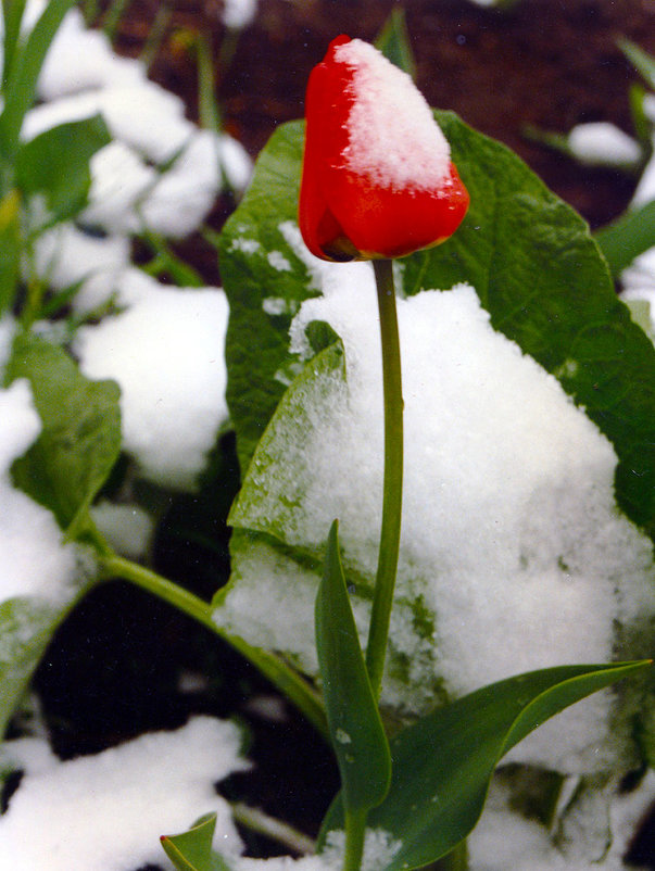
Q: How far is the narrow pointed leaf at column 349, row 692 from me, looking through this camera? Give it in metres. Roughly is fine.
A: 0.36 metres
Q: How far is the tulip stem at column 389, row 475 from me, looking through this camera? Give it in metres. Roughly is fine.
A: 0.35 metres
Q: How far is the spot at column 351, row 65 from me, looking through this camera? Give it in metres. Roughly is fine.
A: 0.33 metres
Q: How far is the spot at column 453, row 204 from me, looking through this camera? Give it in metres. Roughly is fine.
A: 0.33 metres
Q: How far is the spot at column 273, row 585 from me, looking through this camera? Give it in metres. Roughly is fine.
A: 0.43 metres
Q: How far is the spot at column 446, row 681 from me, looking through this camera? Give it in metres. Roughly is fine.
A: 0.44 metres
